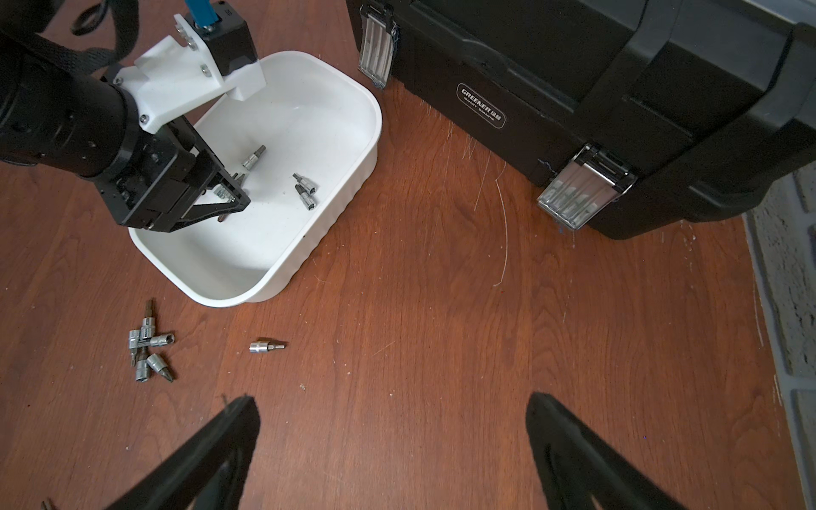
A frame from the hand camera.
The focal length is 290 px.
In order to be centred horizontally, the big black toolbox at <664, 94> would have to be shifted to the left.
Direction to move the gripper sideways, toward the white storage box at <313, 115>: left.
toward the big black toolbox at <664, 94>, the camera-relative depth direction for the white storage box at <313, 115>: closer
